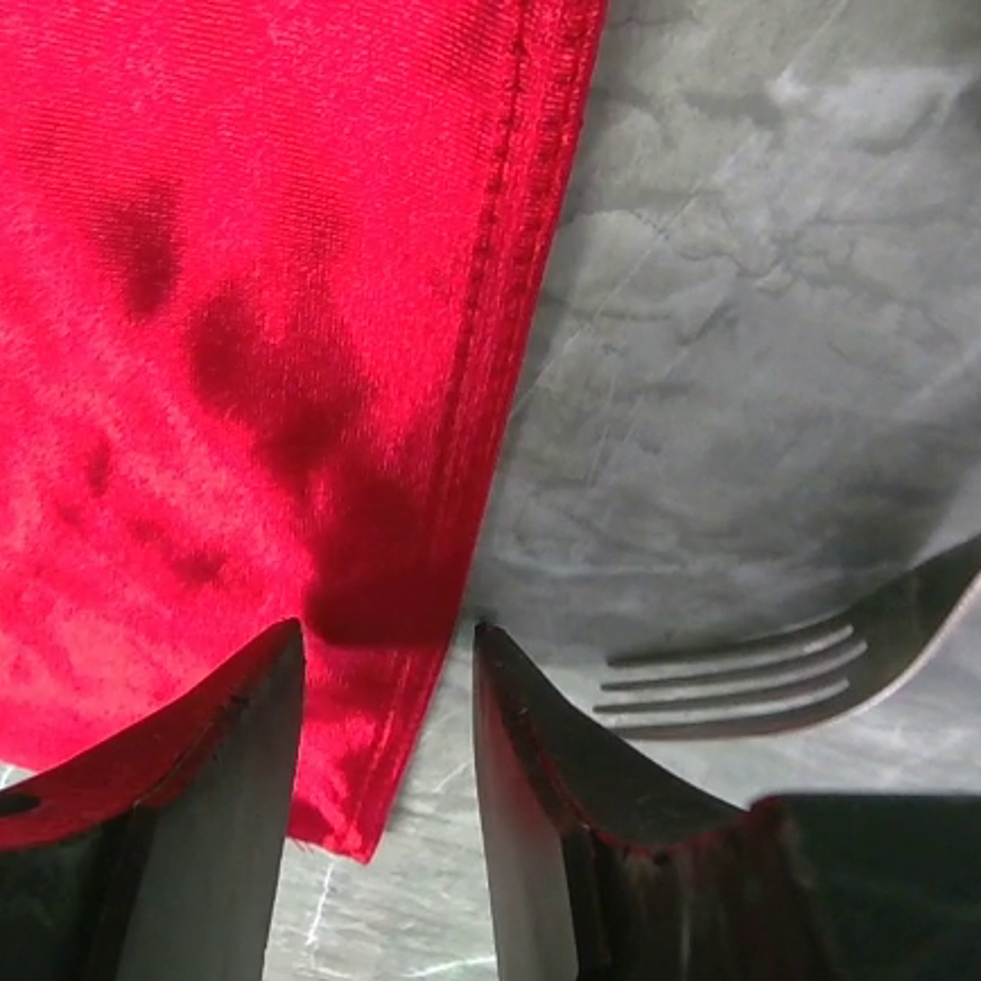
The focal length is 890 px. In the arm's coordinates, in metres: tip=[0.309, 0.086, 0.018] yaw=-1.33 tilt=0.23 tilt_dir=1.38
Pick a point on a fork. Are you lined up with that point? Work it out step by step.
Fork: pixel (801, 676)
Spot straight below the gripper: (388, 632)
Offset right in the image: about 0.063 m
Offset up in the image: about 0.015 m (as if seen from straight overhead; perspective puts the point's pixel below the landing spot)
Image right, in the arm's axes = (cos(yaw), sin(yaw)) = (cos(-1.33), sin(-1.33)) = (0.238, -0.971)
Image up, in the arm's axes = (-sin(yaw), cos(yaw)) = (0.971, 0.238)
Move = offset right * image right + offset up * image up = 0.063 * (0.238, -0.971) + 0.015 * (0.971, 0.238) = (0.030, -0.058) m
Target = tip + move = (0.309, 0.086) + (0.030, -0.058) = (0.339, 0.028) m
Distance to move = sqrt(0.030^2 + (-0.058)^2) = 0.065 m
Lined up (within 0.02 m)? 0.065 >= 0.02, so no
